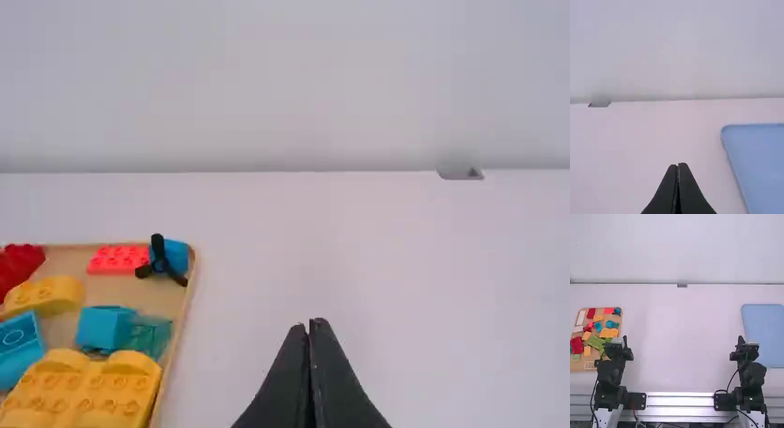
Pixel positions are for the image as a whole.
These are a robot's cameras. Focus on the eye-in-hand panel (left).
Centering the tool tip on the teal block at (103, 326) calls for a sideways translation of 16 cm to the left.
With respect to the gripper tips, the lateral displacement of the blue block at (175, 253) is 13 cm to the left.
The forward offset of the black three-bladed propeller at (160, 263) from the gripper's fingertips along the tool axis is 22 cm.
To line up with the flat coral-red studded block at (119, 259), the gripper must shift left.
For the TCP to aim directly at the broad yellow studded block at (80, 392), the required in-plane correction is 15 cm to the left and 15 cm down.
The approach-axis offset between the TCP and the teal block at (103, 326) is 15 cm.
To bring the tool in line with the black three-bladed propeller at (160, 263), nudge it left.
